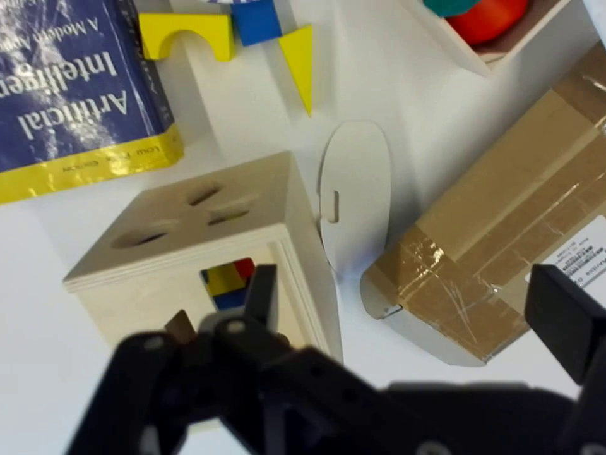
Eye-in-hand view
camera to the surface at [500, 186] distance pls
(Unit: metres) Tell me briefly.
The distance between the lens and the surface at [500, 186] is 0.343 m.
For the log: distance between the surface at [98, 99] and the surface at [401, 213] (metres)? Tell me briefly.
The Euclidean distance from the surface at [98, 99] to the surface at [401, 213] measures 0.255 m.
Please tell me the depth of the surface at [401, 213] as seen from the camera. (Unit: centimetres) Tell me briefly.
The surface at [401, 213] is at a depth of 40.7 cm.
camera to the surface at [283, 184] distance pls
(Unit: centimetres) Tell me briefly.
The camera is separated from the surface at [283, 184] by 32.5 cm.
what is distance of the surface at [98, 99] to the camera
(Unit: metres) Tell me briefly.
From the lens, the surface at [98, 99] is about 0.331 m away.
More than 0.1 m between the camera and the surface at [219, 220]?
Yes.
